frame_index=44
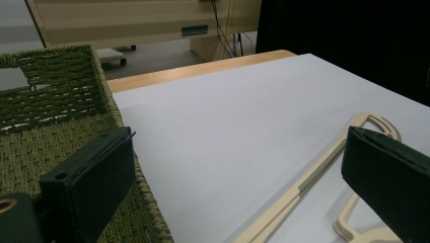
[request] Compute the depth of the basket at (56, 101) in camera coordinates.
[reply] Approximately 13.2 inches.
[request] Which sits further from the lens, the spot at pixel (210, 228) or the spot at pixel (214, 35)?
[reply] The spot at pixel (214, 35), I'd say.
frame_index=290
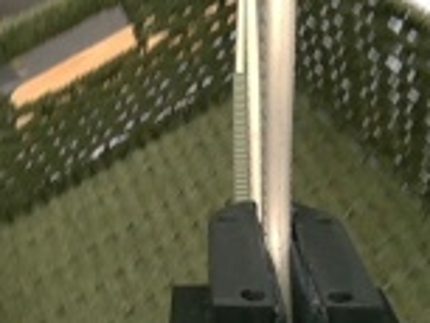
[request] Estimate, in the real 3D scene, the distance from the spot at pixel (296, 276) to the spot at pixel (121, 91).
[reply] ~12.1 inches
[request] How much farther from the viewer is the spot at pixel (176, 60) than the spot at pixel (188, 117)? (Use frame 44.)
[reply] That's about 63.3 inches.
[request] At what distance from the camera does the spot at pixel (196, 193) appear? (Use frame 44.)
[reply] I'd say 10.9 inches.
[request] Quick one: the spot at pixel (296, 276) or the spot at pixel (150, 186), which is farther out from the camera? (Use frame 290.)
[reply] It would be the spot at pixel (150, 186).
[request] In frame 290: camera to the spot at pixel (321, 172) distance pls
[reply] 14.3 inches, roughly.
